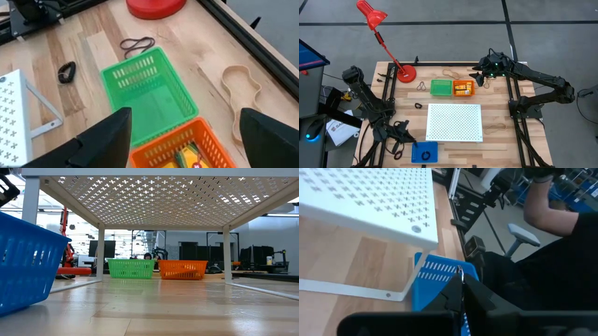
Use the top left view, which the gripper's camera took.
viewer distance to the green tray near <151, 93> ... 17.7 inches.
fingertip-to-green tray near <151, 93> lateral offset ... Left by 1.2 inches.
